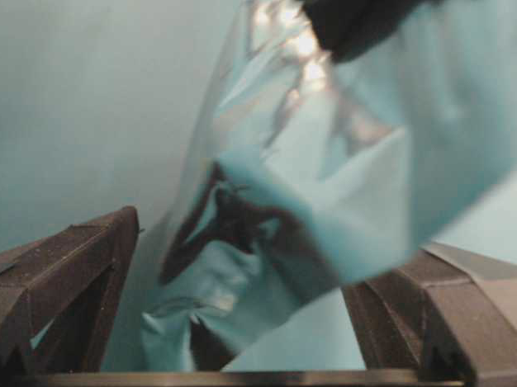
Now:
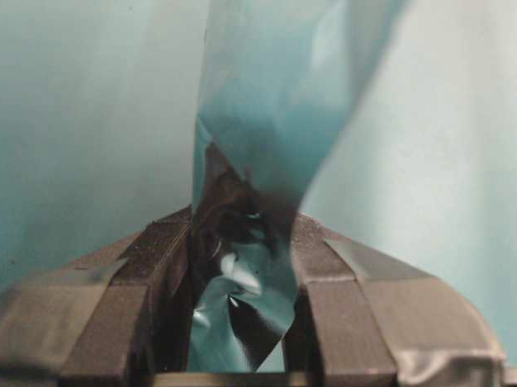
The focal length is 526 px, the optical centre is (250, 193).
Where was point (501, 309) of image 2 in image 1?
hidden
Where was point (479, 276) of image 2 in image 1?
hidden
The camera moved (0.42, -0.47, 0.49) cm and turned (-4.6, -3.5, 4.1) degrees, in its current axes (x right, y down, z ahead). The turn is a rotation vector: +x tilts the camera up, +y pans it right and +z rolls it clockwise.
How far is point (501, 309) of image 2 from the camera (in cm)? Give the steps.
Same point in image 1: hidden, so can't triangulate
Depth ≈ 14.2 cm
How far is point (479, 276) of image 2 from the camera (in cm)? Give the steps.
Same point in image 1: hidden, so can't triangulate
Depth ≈ 14.6 cm
